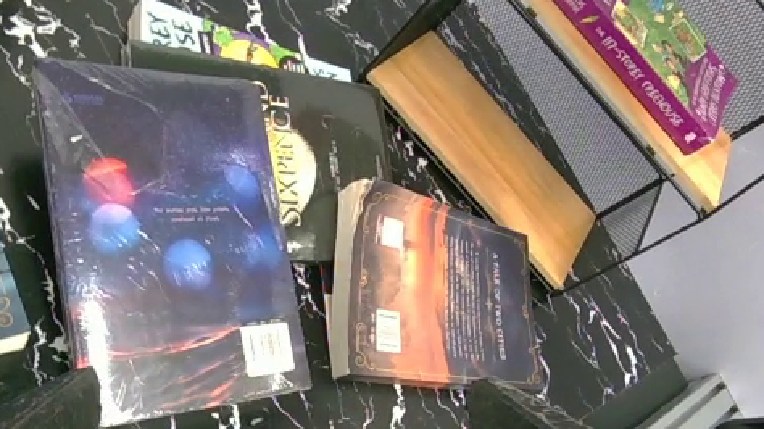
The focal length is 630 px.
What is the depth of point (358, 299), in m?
0.456
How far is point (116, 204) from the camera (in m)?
0.368
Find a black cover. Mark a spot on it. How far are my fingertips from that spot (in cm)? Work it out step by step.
Where the fingertips would meet: at (287, 390), depth ≈ 14.9 cm
Black cover: at (176, 279), depth ≈ 37.9 cm
Forward = object depth - fingertip depth = 37.9 - 14.9 = 23.0 cm
Right of the fingertips ≈ -7.0 cm
Down from the fingertips ≈ -3.7 cm
Distance = √(forward² + right² + down²) = √(23.0² + (-7.0)² + (-3.7)²) = 24.3 cm
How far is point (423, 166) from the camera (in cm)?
61.5
